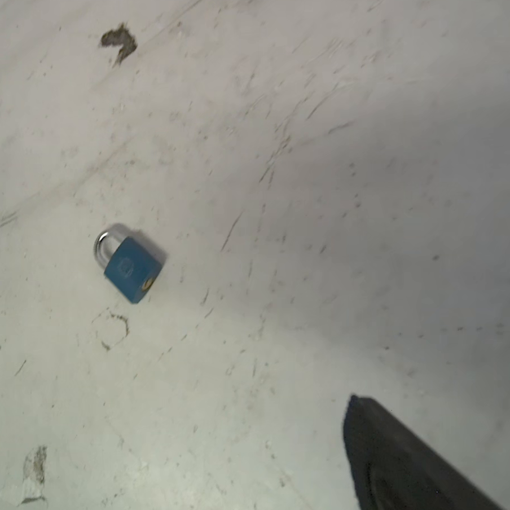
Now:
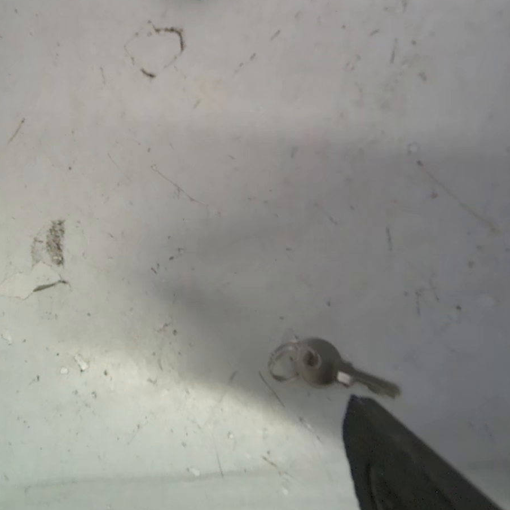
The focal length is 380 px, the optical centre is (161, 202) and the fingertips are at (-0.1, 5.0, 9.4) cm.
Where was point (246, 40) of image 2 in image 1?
[166, 337]
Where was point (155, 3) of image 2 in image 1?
[111, 296]
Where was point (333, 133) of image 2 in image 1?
[219, 420]
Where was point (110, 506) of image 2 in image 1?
out of view
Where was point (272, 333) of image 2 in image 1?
out of view
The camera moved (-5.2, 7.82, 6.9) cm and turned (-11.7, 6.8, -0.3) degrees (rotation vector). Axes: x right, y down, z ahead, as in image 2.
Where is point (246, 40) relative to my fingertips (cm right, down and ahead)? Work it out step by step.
Same point in image 1: (166, 337)
Lens distortion: small, but non-square pixels can throw off triangulation
Depth by eye ≈ 13.5 cm
Right of the camera ≈ 3.0 cm
Down from the camera ≈ -5.4 cm
Offset = (right, down, depth) − fingertips = (3.0, -5.4, 13.5) − (-0.1, 5.0, 9.4) = (3.1, -10.4, 4.1) cm
Would the fingertips close on that exact spot? no
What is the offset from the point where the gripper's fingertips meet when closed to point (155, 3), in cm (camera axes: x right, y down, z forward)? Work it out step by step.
Same point in image 1: (111, 296)
Lens distortion: small, but non-square pixels can throw off triangulation
Depth by eye ≈ 14.9 cm
Right of the camera ≈ -0.3 cm
Down from the camera ≈ -7.3 cm
Offset = (right, down, depth) − fingertips = (-0.3, -7.3, 14.9) − (-0.1, 5.0, 9.4) = (-0.2, -12.3, 5.5) cm
Would the fingertips close on that exact spot? no
